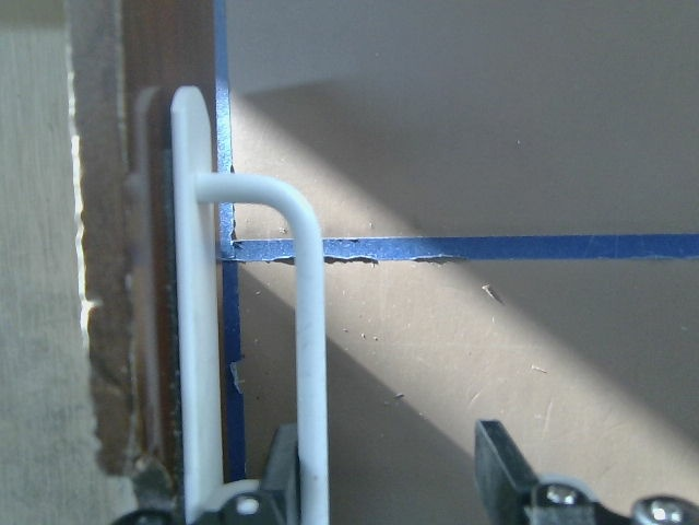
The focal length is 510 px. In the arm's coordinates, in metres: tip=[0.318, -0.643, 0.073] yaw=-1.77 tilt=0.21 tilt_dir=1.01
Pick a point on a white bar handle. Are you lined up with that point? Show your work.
White bar handle: pixel (200, 186)
Where the gripper would land: (409, 386)
Gap right in the image: about -0.044 m
Gap up in the image: about 0.081 m
Image right, in the arm's axes = (cos(yaw), sin(yaw)) = (cos(-1.77), sin(-1.77)) = (-0.198, -0.980)
Image up, in the arm's axes = (-sin(yaw), cos(yaw)) = (0.980, -0.198)
Move = gap right * image right + gap up * image up = -0.044 * (-0.198, -0.980) + 0.081 * (0.980, -0.198) = (0.088, 0.027) m
New position = tip + move = (0.318, -0.643) + (0.088, 0.027) = (0.406, -0.616) m
Length of the move = sqrt(0.088^2 + 0.027^2) = 0.092 m
Lined up (within 0.02 m)? 0.092 >= 0.02, so no
